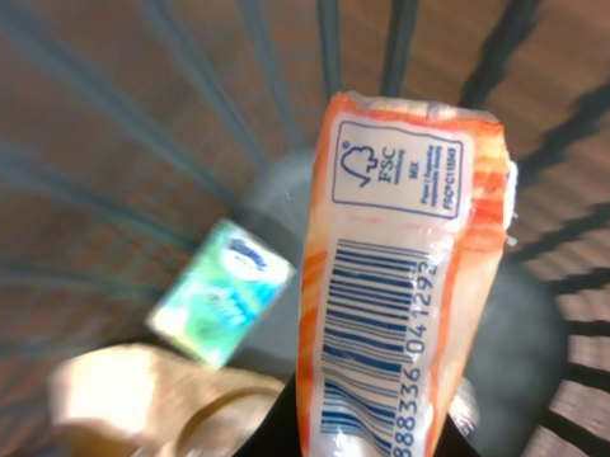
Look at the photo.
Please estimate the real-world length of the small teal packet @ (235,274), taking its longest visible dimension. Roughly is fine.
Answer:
About 8 cm
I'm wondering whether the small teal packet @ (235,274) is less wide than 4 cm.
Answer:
Nope
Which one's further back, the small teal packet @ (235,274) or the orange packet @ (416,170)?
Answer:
The small teal packet
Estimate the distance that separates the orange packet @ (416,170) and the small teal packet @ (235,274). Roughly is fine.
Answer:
About 21 cm
